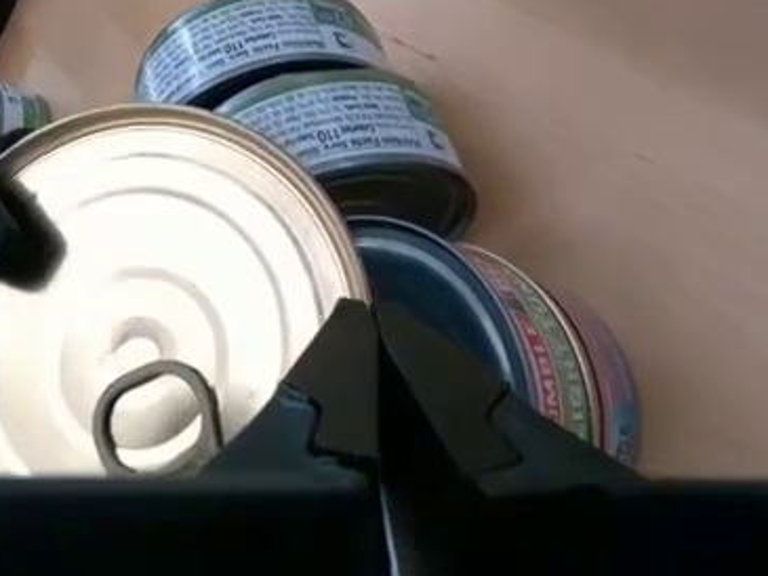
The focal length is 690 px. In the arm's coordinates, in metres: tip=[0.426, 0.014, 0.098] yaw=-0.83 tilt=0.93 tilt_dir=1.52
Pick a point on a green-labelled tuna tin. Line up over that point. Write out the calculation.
Green-labelled tuna tin: pixel (274, 30)
Going straight down, the gripper lands at: (614, 366)
Gap right in the picture ≈ -0.058 m
Gap up in the picture ≈ 0.092 m
Picture right, in the arm's axes = (cos(yaw), sin(yaw)) = (cos(-0.83), sin(-0.83)) = (0.675, -0.738)
Picture up, in the arm's axes = (-sin(yaw), cos(yaw)) = (0.738, 0.675)
Move = gap right × picture right + gap up × picture up = -0.058 × (0.675, -0.738) + 0.092 × (0.738, 0.675) = (0.029, 0.105) m
New position = tip + move = (0.426, 0.014) + (0.029, 0.105) = (0.455, 0.119) m
Length of the move = √(0.029² + 0.105²) = 0.109 m
Lined up already (within 0.02 m)? 0.109 ≥ 0.02, so no
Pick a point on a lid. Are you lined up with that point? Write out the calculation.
Lid: pixel (198, 282)
Going straight down, the gripper lands at: (614, 366)
Gap right in the picture ≈ -0.031 m
Gap up in the picture ≈ 0.012 m
Picture right, in the arm's axes = (cos(yaw), sin(yaw)) = (cos(-0.83), sin(-0.83)) = (0.675, -0.738)
Picture up, in the arm's axes = (-sin(yaw), cos(yaw)) = (0.738, 0.675)
Move = gap right × picture right + gap up × picture up = -0.031 × (0.675, -0.738) + 0.012 × (0.738, 0.675) = (-0.012, 0.031) m
New position = tip + move = (0.426, 0.014) + (-0.012, 0.031) = (0.414, 0.045) m
Length of the move = √((-0.012)² + 0.031²) = 0.033 m
Lined up (within 0.02 m)? 0.033 ≥ 0.02, so no
